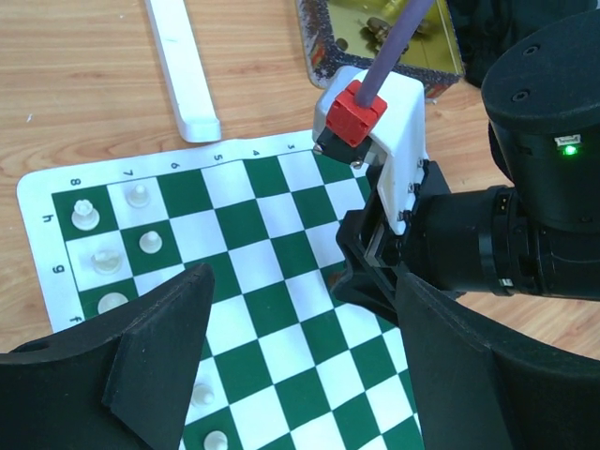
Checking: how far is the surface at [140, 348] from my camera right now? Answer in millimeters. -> about 87mm
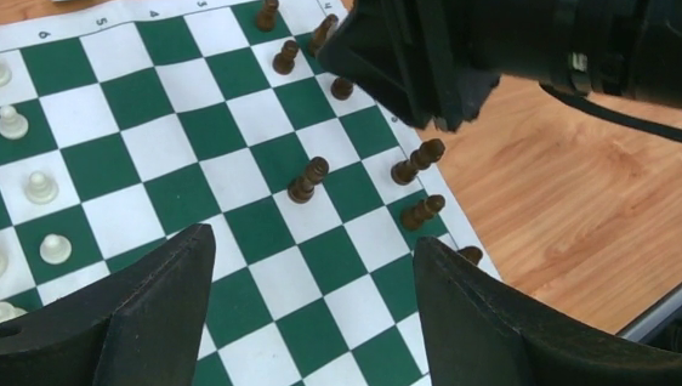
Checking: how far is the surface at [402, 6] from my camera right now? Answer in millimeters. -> about 186mm
